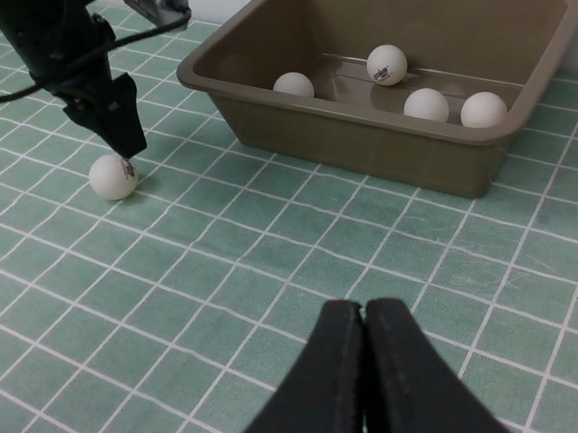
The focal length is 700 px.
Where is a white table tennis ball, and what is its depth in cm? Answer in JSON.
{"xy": [113, 178], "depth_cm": 61.5}
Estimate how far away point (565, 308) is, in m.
0.480
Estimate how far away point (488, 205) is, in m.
0.566
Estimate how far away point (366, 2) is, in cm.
71.9
